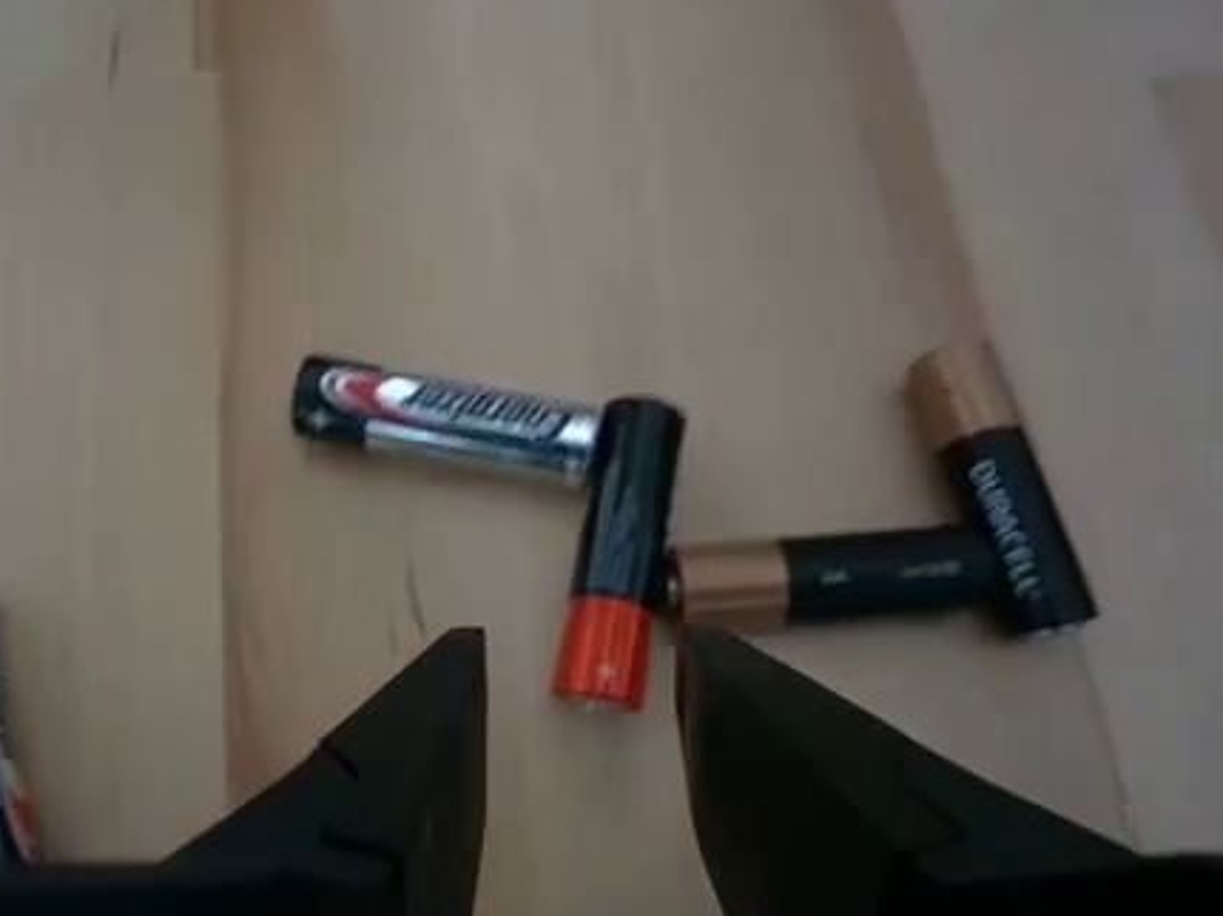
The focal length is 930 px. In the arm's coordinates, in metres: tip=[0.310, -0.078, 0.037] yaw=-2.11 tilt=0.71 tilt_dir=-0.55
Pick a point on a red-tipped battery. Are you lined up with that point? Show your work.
Red-tipped battery: at (618, 581)
Where the gripper would land if it went straight down: (567, 707)
Gap right in the image: about 0.008 m
Gap up in the image: about 0.019 m
Image right, in the arm's axes = (cos(yaw), sin(yaw)) = (cos(-2.11), sin(-2.11)) = (-0.513, -0.858)
Image up, in the arm's axes = (-sin(yaw), cos(yaw)) = (0.858, -0.513)
Move = gap right * image right + gap up * image up = 0.008 * (-0.513, -0.858) + 0.019 * (0.858, -0.513) = (0.012, -0.017) m
Goal = tip + move = (0.310, -0.078) + (0.012, -0.017) = (0.322, -0.095) m
Distance to move = sqrt(0.012^2 + (-0.017)^2) = 0.021 m
Lined up (within 0.02 m)? 0.021 >= 0.02, so no
